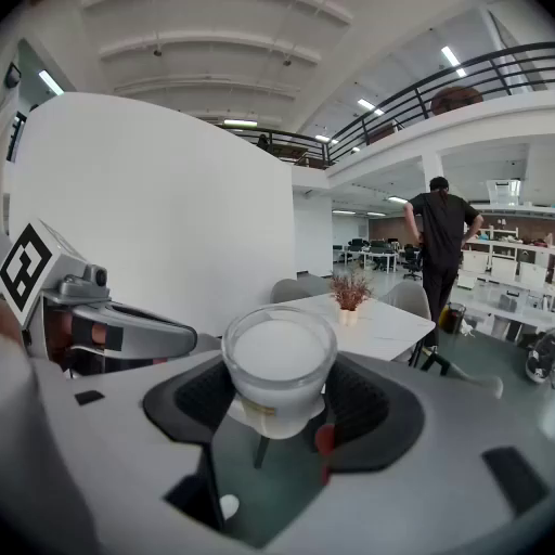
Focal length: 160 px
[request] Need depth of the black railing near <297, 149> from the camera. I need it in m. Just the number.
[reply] 3.49
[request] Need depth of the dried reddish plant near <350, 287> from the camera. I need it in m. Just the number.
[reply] 0.68
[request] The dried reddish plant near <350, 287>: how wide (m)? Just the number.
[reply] 0.16
